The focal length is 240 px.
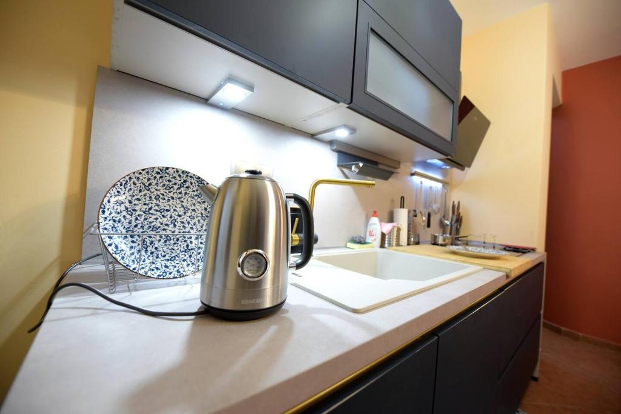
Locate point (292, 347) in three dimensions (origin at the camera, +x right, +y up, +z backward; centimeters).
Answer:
(-3, -19, -33)

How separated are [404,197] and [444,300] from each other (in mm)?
1092

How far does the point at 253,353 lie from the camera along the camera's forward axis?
31 centimetres

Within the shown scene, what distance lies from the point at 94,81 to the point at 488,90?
248 centimetres

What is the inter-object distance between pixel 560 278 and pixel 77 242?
3.45m

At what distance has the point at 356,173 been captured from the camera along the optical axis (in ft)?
3.94

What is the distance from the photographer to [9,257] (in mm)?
523

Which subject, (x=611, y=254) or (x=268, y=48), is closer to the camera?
(x=268, y=48)

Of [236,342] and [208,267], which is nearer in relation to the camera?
[236,342]

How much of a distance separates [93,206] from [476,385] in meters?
1.14

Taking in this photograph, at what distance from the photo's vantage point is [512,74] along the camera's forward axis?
182cm

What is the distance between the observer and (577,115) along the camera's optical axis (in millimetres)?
2281

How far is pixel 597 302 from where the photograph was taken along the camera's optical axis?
2086mm

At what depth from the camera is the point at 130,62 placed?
57 centimetres

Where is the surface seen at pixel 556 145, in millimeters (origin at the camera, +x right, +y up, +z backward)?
(2446, 615, -2371)

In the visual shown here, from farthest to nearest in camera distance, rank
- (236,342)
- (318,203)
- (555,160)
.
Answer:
1. (555,160)
2. (318,203)
3. (236,342)

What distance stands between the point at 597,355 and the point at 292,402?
9.74 ft

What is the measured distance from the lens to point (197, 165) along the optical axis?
28.6 inches

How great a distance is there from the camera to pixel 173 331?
35 cm

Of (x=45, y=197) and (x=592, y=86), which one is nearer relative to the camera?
(x=45, y=197)

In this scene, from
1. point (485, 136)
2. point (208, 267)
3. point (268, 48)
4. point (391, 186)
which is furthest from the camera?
point (485, 136)

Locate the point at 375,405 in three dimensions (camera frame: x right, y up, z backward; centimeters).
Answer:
(10, -31, -37)

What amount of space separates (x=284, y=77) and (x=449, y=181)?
1.94m
